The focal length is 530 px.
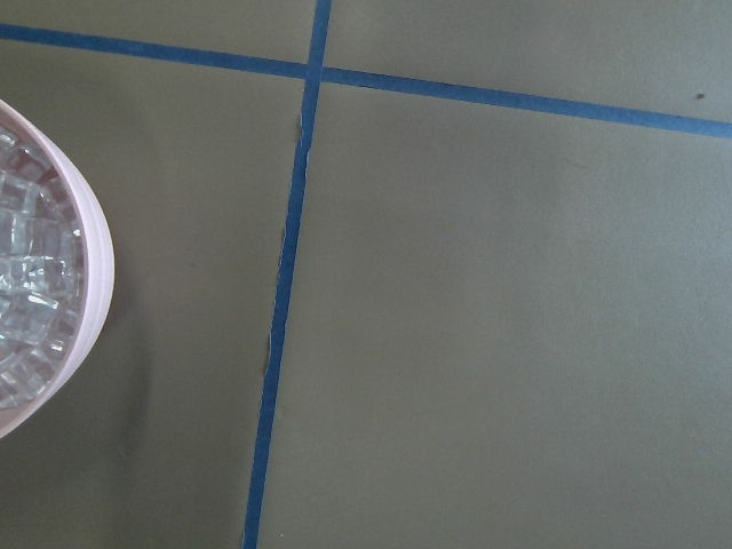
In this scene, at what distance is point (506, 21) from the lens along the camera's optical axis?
356 millimetres

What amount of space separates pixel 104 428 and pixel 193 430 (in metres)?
0.060

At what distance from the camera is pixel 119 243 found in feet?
1.170

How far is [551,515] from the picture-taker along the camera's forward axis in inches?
14.27

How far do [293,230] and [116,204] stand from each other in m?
0.120

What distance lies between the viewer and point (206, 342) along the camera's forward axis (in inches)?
14.10

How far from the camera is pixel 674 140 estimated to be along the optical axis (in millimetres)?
359

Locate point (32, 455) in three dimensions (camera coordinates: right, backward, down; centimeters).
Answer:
(-22.8, -35.8, 12.4)

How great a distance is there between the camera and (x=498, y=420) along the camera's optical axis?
36.1 centimetres

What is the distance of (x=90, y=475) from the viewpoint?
0.359 meters

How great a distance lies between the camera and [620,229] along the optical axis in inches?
14.16

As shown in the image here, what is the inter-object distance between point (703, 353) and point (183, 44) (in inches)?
16.20

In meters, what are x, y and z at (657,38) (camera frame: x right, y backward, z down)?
(0.196, -0.357, -0.159)

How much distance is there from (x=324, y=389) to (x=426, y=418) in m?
0.072

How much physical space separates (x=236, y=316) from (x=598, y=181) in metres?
0.262

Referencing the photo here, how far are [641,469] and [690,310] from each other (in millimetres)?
114

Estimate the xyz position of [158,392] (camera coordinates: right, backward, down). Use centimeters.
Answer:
(-14.2, -35.8, 8.1)

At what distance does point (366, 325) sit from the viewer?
0.359 meters
